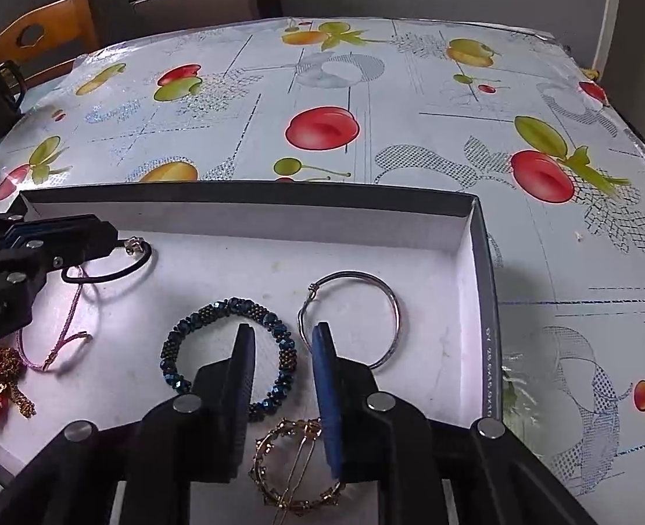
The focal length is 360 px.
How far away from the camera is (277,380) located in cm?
14.1

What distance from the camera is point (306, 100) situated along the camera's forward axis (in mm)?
278

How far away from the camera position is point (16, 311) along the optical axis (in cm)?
8.0

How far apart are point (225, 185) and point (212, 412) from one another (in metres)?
0.117

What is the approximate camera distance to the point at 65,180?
25.2 cm

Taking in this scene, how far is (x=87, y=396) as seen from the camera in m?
0.142

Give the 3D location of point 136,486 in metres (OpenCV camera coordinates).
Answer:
(-0.032, 0.041, 0.049)

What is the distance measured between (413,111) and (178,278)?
0.212 metres

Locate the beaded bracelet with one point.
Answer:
(286, 358)

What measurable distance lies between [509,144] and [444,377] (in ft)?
0.601

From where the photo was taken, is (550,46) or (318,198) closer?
(318,198)

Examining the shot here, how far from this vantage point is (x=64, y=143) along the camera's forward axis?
0.958ft

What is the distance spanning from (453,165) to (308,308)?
137mm

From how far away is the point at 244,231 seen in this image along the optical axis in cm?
18.9

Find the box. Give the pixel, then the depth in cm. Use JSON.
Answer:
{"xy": [473, 240], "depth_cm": 15.0}

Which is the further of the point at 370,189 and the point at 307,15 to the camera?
the point at 307,15

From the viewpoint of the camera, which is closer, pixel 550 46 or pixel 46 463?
pixel 46 463

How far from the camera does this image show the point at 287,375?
14.3 centimetres

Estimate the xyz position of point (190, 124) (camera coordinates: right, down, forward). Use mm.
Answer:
(-111, -118, 274)
